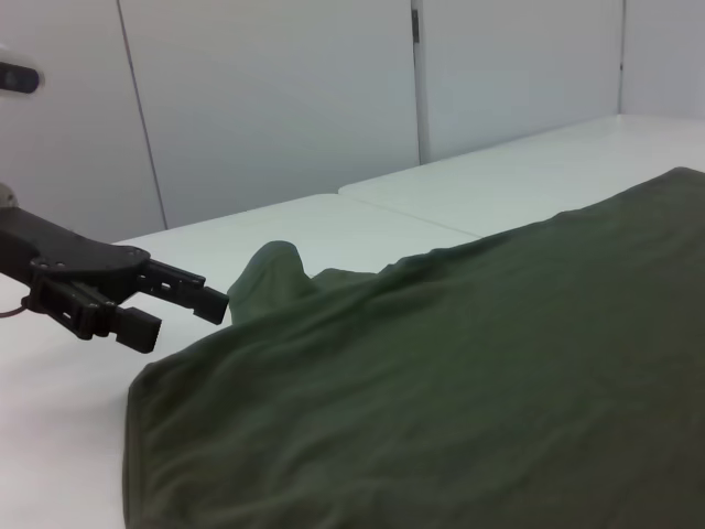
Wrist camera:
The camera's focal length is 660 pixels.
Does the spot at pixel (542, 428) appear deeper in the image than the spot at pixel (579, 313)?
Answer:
No
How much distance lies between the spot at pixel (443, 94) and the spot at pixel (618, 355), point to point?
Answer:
64.5 centimetres
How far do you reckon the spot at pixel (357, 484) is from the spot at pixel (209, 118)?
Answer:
60.3 centimetres
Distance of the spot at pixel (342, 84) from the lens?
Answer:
89.5 centimetres
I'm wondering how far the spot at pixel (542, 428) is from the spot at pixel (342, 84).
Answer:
64.7 centimetres
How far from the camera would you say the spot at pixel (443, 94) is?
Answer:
98.0 centimetres
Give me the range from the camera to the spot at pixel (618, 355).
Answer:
41.3 centimetres
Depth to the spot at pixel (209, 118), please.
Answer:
82.0 centimetres
